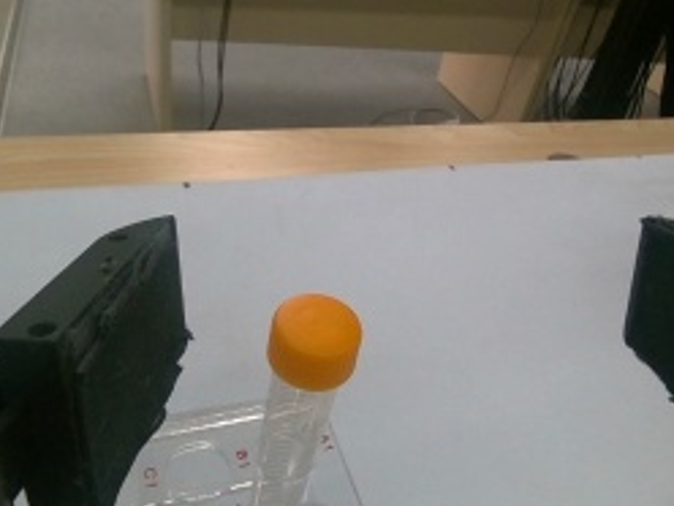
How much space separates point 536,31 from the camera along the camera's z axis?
1.709 m

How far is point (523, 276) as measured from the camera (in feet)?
1.185

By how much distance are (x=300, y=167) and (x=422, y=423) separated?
0.815 ft

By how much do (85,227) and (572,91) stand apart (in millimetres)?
1819

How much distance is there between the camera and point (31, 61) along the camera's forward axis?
201.1 cm

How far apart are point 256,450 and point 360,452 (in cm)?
9.8

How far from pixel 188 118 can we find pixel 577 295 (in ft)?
5.233

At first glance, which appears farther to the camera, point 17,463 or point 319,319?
point 319,319

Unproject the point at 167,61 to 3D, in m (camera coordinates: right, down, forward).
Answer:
(-0.438, -0.495, 1.517)

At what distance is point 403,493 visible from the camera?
23.7cm

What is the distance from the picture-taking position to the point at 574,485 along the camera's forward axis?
25.2 centimetres

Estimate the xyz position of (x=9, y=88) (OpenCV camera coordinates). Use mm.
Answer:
(-1019, -512, 1829)

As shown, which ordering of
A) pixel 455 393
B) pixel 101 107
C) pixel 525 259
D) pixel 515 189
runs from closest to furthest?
pixel 455 393, pixel 525 259, pixel 515 189, pixel 101 107

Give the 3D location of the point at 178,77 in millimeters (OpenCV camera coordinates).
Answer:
(-521, -576, 1928)

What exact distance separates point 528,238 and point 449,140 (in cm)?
17.0

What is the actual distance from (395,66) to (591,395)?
235.6 cm

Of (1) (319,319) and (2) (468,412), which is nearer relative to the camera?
(1) (319,319)

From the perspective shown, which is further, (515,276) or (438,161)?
(438,161)

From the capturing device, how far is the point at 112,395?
2.87 inches

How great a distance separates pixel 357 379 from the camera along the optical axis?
278 mm

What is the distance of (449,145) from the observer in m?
0.526

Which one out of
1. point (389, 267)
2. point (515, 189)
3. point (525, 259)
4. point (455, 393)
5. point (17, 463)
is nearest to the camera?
point (17, 463)

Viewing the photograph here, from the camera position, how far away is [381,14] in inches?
61.30
